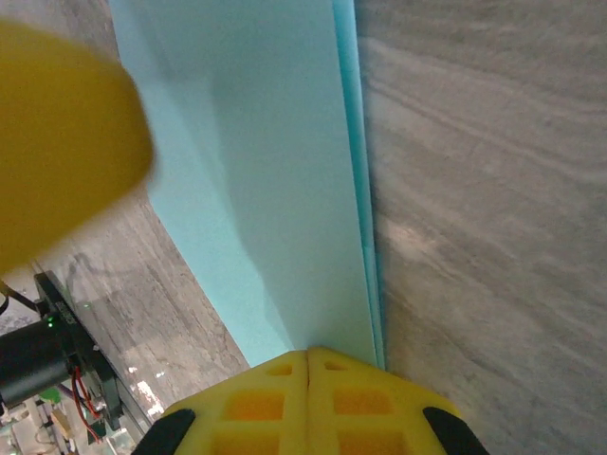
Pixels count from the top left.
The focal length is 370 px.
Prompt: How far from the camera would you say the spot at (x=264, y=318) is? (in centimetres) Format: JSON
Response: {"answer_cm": 10.6}

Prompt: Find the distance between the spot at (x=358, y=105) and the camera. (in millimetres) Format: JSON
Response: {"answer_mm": 64}

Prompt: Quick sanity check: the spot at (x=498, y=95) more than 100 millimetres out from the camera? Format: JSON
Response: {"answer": false}

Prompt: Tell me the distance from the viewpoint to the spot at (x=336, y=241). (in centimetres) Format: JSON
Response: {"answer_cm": 7.7}

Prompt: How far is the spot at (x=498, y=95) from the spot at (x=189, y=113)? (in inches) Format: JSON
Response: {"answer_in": 3.2}

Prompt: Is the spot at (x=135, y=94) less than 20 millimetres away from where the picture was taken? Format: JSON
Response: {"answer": false}

